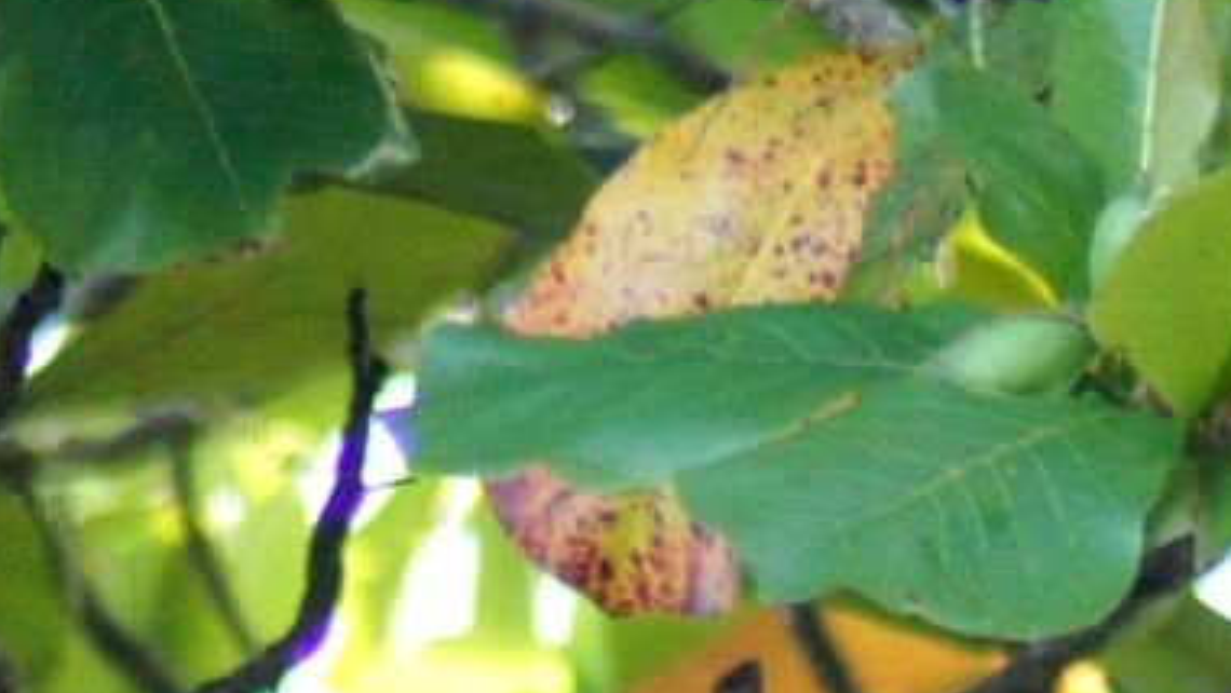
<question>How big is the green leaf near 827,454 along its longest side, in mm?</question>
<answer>203 mm</answer>
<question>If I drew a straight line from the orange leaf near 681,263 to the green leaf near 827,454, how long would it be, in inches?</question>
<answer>12.4 in</answer>
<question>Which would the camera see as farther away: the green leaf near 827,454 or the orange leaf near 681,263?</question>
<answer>the orange leaf</answer>
